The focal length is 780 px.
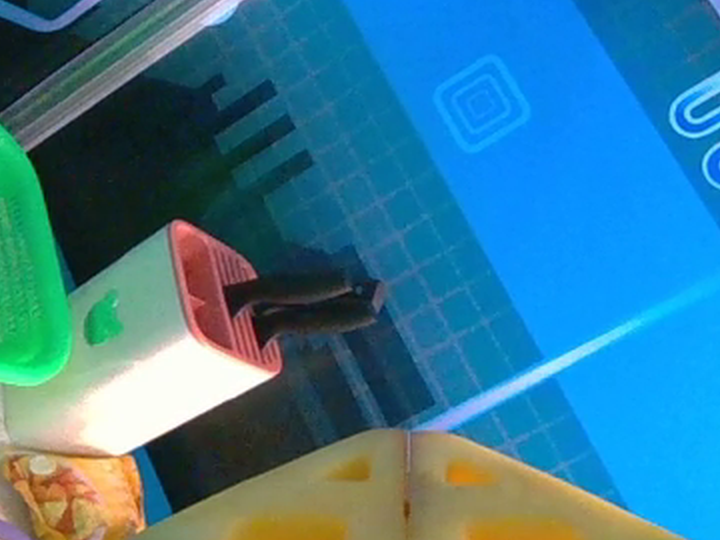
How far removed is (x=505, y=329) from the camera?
725 mm

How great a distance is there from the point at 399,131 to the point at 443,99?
0.05m

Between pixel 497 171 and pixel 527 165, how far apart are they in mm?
29

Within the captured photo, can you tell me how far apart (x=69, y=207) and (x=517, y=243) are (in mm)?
503

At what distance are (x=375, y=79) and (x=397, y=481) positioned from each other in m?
0.72

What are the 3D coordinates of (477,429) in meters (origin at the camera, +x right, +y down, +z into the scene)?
(0.109, 0.146, 0.736)

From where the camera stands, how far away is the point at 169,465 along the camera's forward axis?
2.758 ft

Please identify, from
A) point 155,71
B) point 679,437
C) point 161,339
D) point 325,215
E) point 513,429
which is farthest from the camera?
point 155,71

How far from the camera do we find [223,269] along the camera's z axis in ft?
2.35

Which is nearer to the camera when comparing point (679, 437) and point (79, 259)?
point (679, 437)

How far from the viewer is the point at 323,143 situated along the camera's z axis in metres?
0.78

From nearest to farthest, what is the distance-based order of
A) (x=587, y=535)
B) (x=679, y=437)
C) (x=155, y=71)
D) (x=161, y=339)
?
(x=587, y=535) → (x=161, y=339) → (x=679, y=437) → (x=155, y=71)

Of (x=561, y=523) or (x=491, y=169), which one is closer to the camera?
(x=561, y=523)

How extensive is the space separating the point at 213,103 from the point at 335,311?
299mm

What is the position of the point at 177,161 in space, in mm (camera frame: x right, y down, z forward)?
(-196, -118, 840)

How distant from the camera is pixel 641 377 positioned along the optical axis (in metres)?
0.69

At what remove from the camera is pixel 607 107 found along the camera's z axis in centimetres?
68.8

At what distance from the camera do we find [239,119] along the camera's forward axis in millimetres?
814

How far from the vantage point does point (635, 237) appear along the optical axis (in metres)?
0.68

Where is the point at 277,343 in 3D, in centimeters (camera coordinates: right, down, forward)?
(-7.6, 6.6, 73.4)

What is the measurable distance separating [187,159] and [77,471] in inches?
13.03

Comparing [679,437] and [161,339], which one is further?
[679,437]

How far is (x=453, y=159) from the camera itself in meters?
0.74
